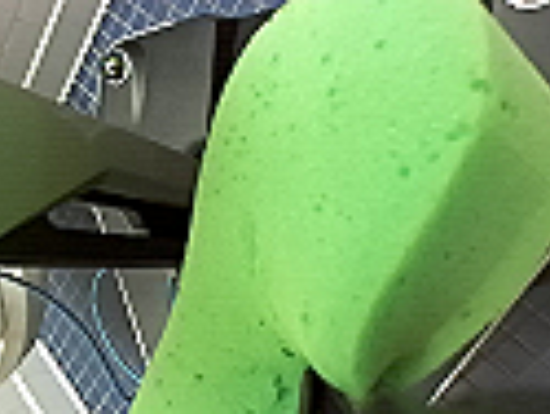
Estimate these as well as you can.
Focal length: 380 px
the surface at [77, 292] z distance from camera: 1.034 metres.
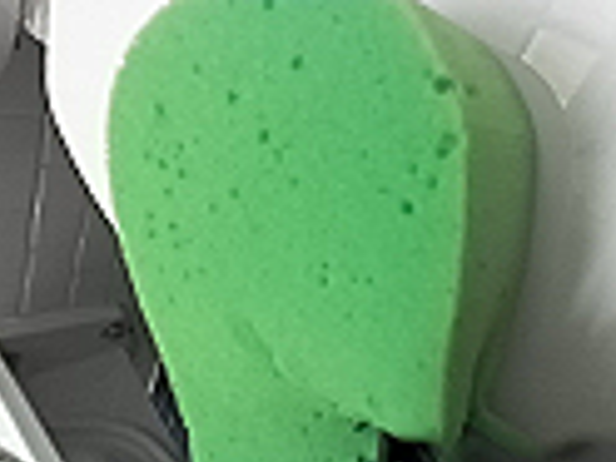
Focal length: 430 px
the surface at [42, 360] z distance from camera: 0.885 metres.
